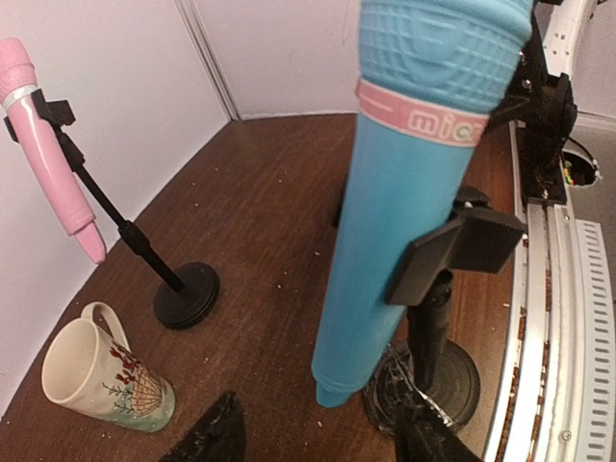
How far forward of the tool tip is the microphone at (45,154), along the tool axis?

14.8 cm

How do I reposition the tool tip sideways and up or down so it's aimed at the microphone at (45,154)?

Left 23.2 cm, up 7.0 cm

